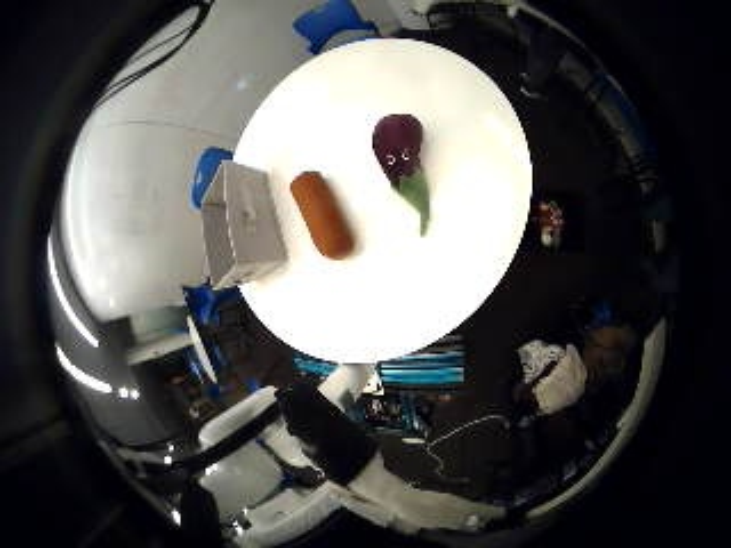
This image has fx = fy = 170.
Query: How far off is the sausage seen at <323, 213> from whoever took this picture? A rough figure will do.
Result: 315 millimetres
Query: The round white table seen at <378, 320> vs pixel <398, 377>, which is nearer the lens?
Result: The round white table seen at <378, 320>
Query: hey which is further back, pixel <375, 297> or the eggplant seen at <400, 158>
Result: Pixel <375, 297>
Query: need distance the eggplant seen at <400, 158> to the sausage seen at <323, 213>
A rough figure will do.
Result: 171 millimetres
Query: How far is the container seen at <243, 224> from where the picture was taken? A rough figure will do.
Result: 369 millimetres
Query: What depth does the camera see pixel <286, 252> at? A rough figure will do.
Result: 471 millimetres
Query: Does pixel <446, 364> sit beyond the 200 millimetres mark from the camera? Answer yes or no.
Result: Yes
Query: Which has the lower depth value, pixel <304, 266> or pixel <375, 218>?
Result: Pixel <375, 218>
